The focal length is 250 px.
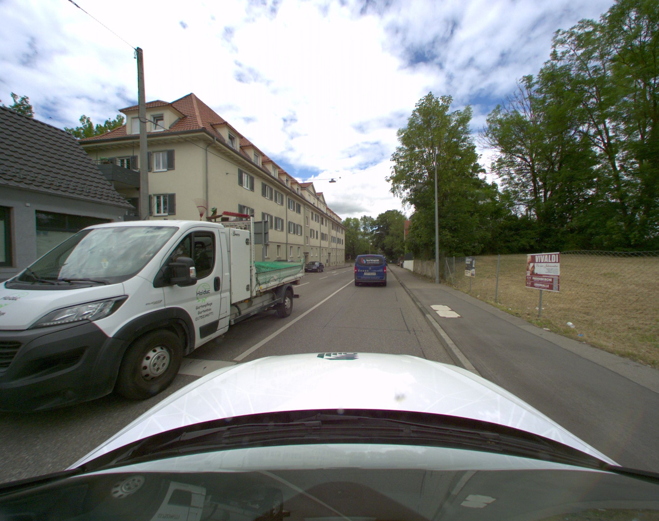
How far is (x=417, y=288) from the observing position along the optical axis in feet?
40.0

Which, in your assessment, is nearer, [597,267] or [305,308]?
[305,308]

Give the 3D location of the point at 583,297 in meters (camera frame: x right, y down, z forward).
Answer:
(7.37, 1.11, 7.30)

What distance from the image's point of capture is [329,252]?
171ft

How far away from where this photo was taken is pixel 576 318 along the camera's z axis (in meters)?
5.40

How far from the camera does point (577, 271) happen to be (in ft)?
34.7

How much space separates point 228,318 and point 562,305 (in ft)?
27.1

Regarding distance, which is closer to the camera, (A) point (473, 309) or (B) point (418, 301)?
(A) point (473, 309)

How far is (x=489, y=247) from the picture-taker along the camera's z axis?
2144 centimetres

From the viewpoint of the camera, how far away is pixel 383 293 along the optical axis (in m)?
11.0

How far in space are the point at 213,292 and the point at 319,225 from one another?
41.5 meters

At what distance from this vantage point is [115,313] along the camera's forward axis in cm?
247

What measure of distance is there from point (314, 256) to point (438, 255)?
2849cm

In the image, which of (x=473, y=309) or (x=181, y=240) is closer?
(x=181, y=240)

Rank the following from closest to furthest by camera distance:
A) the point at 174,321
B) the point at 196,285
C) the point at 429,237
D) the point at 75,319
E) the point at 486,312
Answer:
the point at 75,319, the point at 174,321, the point at 196,285, the point at 486,312, the point at 429,237

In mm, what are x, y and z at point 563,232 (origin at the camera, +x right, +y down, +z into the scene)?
(18025, -2026, 19350)

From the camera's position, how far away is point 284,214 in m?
28.8

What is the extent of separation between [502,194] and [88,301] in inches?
1130

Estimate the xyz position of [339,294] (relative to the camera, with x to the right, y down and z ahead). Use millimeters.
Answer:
(232, 1544, 10822)

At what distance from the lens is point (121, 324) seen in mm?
2488

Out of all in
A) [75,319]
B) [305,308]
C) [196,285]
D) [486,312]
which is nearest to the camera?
[75,319]

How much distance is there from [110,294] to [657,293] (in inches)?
443

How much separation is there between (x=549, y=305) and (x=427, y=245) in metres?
14.1
